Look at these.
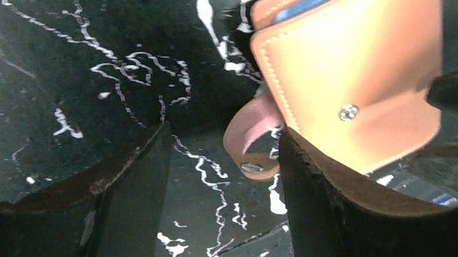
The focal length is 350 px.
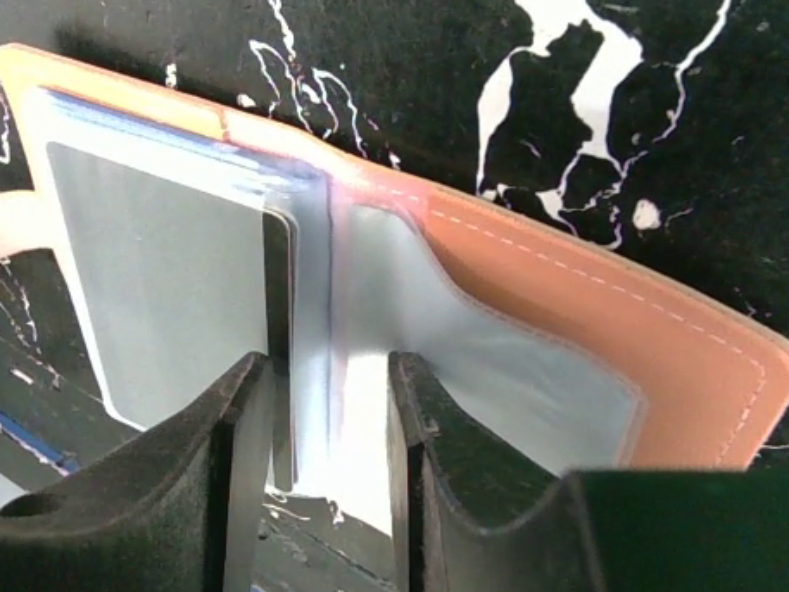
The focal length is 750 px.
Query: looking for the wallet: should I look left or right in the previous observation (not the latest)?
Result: Right.
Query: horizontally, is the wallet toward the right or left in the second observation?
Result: Left.
